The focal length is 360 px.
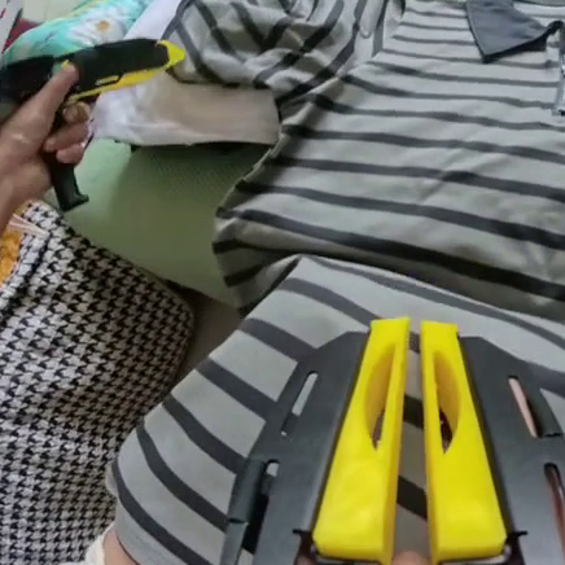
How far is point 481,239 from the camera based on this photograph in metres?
0.249

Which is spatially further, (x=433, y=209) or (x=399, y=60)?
(x=399, y=60)

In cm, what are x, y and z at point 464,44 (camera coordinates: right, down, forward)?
(19.2, -30.3, 36.1)

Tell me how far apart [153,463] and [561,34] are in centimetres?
58.0

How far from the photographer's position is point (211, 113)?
40.2 centimetres

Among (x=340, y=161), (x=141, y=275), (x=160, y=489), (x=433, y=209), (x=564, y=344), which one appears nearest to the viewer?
(x=564, y=344)

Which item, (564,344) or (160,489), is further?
(160,489)

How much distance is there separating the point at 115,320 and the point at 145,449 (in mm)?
629

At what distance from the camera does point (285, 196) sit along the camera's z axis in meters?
0.381

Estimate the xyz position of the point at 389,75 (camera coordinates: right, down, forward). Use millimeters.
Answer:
(105, -244, 381)

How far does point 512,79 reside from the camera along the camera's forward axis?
0.991 ft

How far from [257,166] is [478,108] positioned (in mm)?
240

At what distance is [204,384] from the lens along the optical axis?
0.248 metres

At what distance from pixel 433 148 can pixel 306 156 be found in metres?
0.137

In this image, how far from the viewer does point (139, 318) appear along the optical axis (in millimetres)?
860

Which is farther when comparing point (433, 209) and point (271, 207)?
point (271, 207)

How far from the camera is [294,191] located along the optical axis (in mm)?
376

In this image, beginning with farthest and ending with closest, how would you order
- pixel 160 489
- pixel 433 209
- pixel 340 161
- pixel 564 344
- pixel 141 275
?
1. pixel 141 275
2. pixel 340 161
3. pixel 433 209
4. pixel 160 489
5. pixel 564 344

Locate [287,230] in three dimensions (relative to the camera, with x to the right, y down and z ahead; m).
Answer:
(0.003, -0.052, 0.367)

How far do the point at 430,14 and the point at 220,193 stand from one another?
14.83 inches

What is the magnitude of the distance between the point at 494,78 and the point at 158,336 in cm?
86.2

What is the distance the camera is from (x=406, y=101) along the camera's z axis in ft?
1.156

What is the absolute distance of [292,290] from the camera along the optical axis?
0.805 ft
